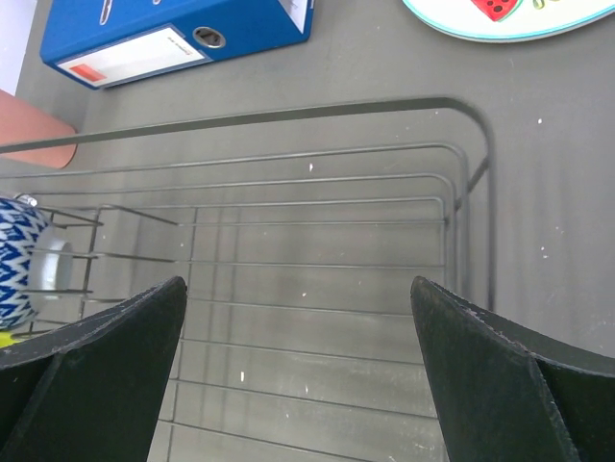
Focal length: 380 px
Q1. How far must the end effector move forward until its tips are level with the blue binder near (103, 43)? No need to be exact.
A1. approximately 31 cm

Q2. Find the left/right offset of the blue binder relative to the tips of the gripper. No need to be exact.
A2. 20 cm left

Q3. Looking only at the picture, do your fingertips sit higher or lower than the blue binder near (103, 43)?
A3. lower

